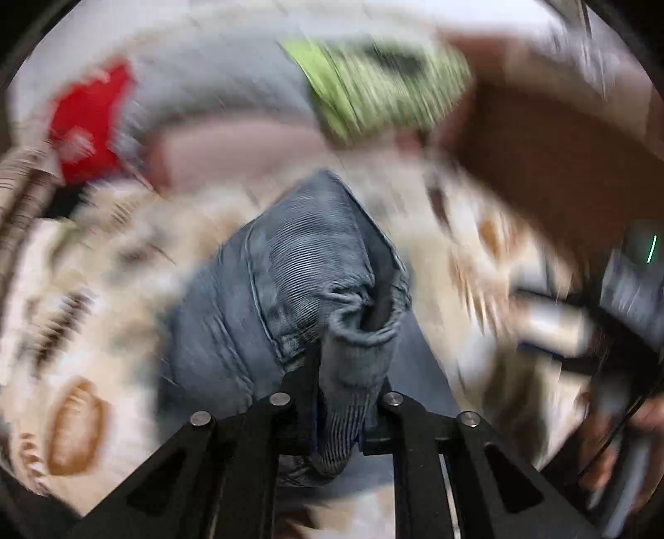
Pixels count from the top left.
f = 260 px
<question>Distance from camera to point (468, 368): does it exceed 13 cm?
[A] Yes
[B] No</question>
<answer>[A] Yes</answer>
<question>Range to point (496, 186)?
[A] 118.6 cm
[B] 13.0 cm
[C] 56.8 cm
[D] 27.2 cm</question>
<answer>[C] 56.8 cm</answer>
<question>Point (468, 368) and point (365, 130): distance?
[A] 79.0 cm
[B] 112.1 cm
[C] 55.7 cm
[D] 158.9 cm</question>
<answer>[C] 55.7 cm</answer>
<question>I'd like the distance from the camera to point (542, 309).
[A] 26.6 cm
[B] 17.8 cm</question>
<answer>[A] 26.6 cm</answer>
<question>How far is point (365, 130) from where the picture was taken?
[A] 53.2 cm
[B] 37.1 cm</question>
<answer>[A] 53.2 cm</answer>
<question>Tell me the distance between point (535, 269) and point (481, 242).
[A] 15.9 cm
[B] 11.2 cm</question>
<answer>[B] 11.2 cm</answer>
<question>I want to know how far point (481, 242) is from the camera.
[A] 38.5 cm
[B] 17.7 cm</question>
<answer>[A] 38.5 cm</answer>
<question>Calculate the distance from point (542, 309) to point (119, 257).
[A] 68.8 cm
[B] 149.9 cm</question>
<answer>[A] 68.8 cm</answer>
